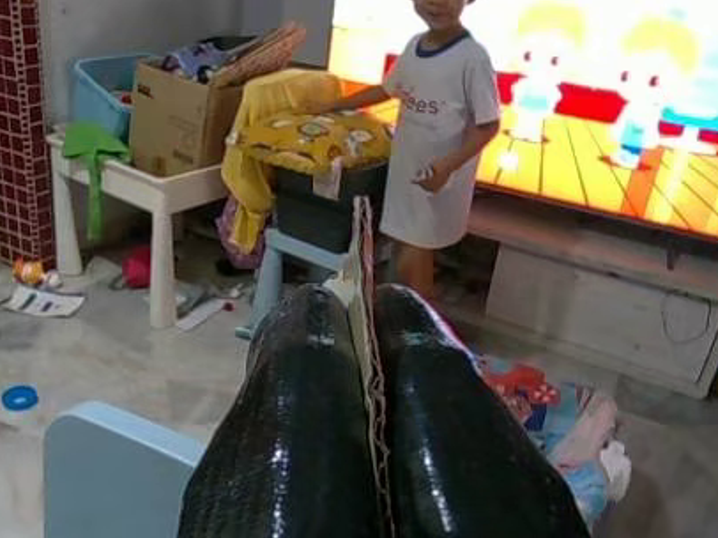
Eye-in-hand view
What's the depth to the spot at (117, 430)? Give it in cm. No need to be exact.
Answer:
47 cm
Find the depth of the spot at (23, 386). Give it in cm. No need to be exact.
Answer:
146 cm
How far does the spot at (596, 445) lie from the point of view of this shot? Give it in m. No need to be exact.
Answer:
1.11 m
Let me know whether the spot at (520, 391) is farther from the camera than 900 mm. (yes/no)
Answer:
yes
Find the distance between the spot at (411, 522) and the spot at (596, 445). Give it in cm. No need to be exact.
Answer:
113 cm
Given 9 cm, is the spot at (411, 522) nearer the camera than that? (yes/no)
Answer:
yes
